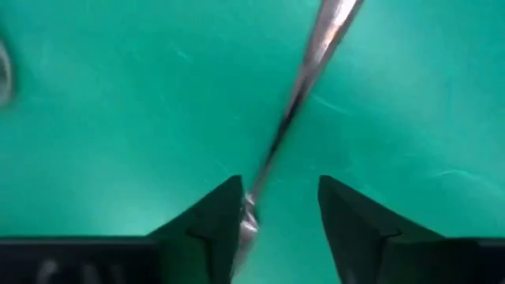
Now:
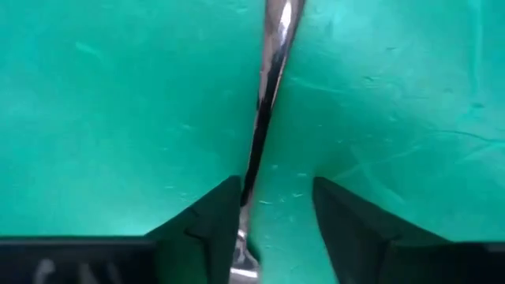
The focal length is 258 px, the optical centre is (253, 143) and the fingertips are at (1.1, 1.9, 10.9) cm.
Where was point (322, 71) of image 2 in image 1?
[339, 95]
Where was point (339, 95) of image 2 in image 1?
[347, 115]
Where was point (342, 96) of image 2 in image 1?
[348, 116]
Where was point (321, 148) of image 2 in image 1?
[327, 151]
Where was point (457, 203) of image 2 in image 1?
[422, 203]
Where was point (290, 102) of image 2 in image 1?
[308, 116]
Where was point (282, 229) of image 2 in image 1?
[286, 202]
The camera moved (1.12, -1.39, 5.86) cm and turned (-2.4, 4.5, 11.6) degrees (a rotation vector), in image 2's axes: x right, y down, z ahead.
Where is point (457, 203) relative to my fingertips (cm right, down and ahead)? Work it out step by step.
Same point in image 1: (422, 203)
Lens distortion: small
With the camera's turn undone = (422, 203) rotated by (2.4, -4.5, -11.6) degrees = (401, 158)
Shift in x = 401 − 457 = -56 px
Pixels from centre = 401 − 253 = 148 px
Depth = (focal length × move right − pixels from centre × move ahead) / shift = (258 × 1.12 − 148 × 5.86) / (-56) = (288.96 − 867.28) / (-56) = -578.32 / (-56) = 10.3 cm
Right of the camera = (x − centre x) × depth / focal length = (457 − 253) × 10.3 / 258 = 8.1 cm
Down from the camera = (y − centre y) × depth / focal length = (203 − 143) × 10.3 / 258 = 2.4 cm
From the fingertips = (right, down, depth) − fingertips = (8.1, 2.4, 10.3) − (1.1, 1.9, 10.9) = (7.0, 0.5, -0.6) cm
Between the fingers? no
